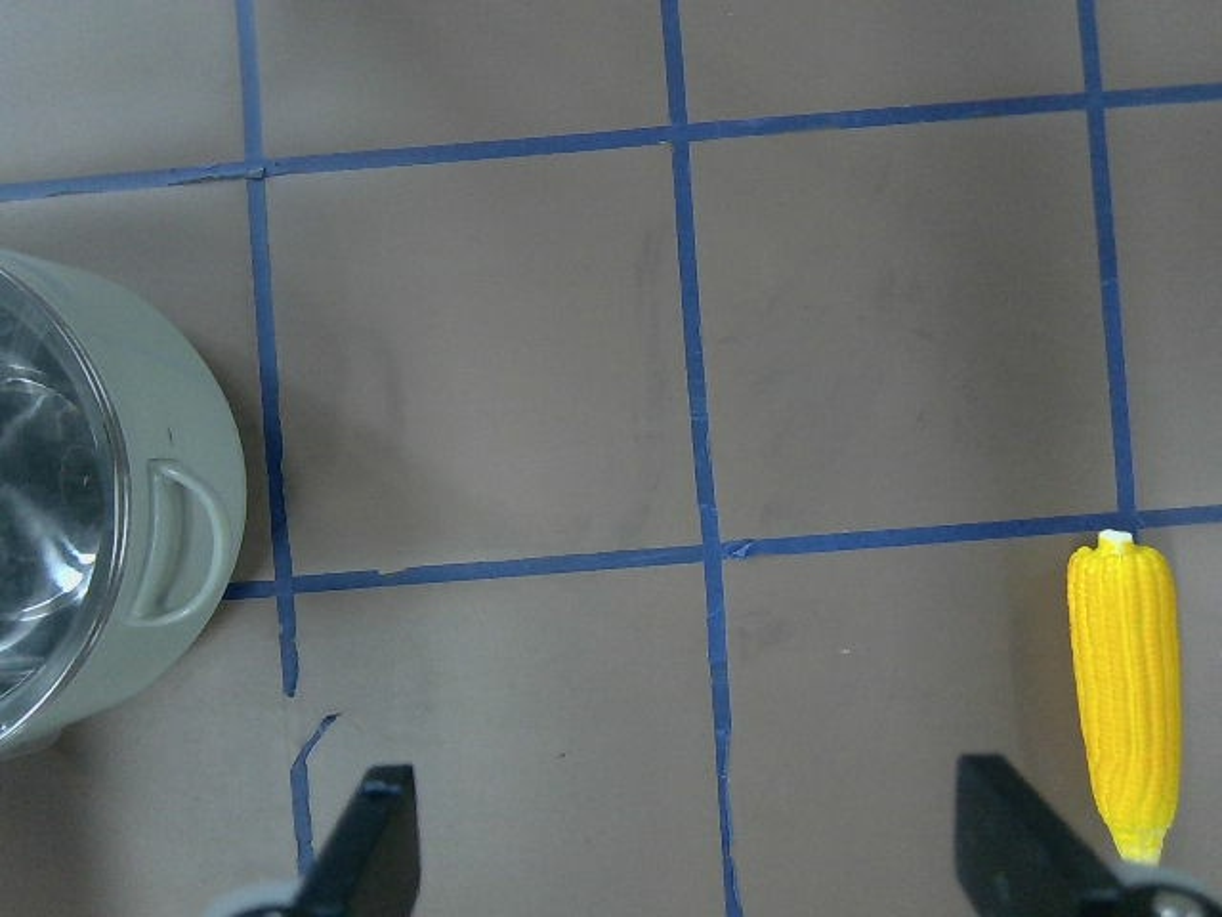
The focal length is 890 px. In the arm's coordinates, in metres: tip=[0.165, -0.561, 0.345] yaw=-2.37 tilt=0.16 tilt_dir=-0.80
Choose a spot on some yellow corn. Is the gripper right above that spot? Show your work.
Yellow corn: at (1121, 587)
Spot straight below the gripper: (643, 595)
Gap right in the picture: about 0.248 m
Gap up in the picture: about 0.003 m
Picture right, in the arm's axes = (cos(yaw), sin(yaw)) = (cos(-2.37), sin(-2.37)) = (-0.717, -0.697)
Picture up, in the arm's axes = (-sin(yaw), cos(yaw)) = (0.697, -0.717)
Move = gap right * picture right + gap up * picture up = 0.248 * (-0.717, -0.697) + 0.003 * (0.697, -0.717) = (-0.176, -0.175) m
Goal = tip + move = (0.165, -0.561) + (-0.176, -0.175) = (-0.011, -0.736) m
Length of the move = sqrt((-0.176)^2 + (-0.175)^2) = 0.248 m
Lined up (within 0.02 m)? 0.248 >= 0.02, so no
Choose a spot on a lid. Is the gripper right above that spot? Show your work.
Lid: at (62, 447)
Spot straight below the gripper: (643, 595)
Gap right in the picture: about -0.290 m
Gap up in the picture: about 0.086 m
Picture right, in the arm's axes = (cos(yaw), sin(yaw)) = (cos(-2.37), sin(-2.37)) = (-0.717, -0.697)
Picture up, in the arm's axes = (-sin(yaw), cos(yaw)) = (0.697, -0.717)
Move = gap right * picture right + gap up * picture up = -0.290 * (-0.717, -0.697) + 0.086 * (0.697, -0.717) = (0.268, 0.140) m
Goal = tip + move = (0.165, -0.561) + (0.268, 0.140) = (0.433, -0.421) m
Length of the move = sqrt(0.268^2 + 0.140^2) = 0.302 m
Lined up (within 0.02 m)? 0.302 >= 0.02, so no
